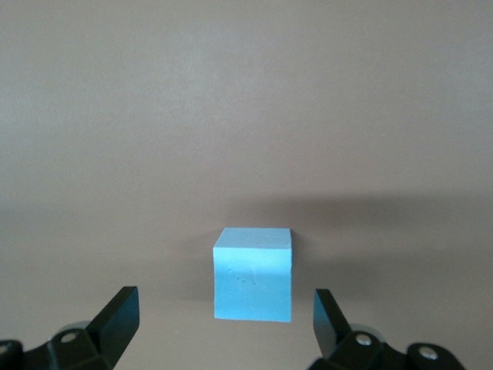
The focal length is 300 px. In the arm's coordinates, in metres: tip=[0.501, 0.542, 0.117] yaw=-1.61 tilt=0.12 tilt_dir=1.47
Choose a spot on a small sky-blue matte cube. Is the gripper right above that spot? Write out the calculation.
Small sky-blue matte cube: at (253, 273)
Spot straight below the gripper: (241, 260)
Offset right in the picture ~ 0.009 m
Offset up in the picture ~ -0.009 m
Picture right, in the arm's axes = (cos(yaw), sin(yaw)) = (cos(-1.61), sin(-1.61)) = (-0.039, -0.999)
Picture up, in the arm's axes = (-sin(yaw), cos(yaw)) = (0.999, -0.039)
Move = offset right * picture right + offset up * picture up = 0.009 * (-0.039, -0.999) + (-0.009) * (0.999, -0.039) = (-0.009, -0.009) m
New position = tip + move = (0.501, 0.542) + (-0.009, -0.009) = (0.492, 0.533) m
Length of the move = sqrt((-0.009)**2 + (-0.009)**2) = 0.013 m
Lined up (within 0.02 m)? 0.013 < 0.02, so yes
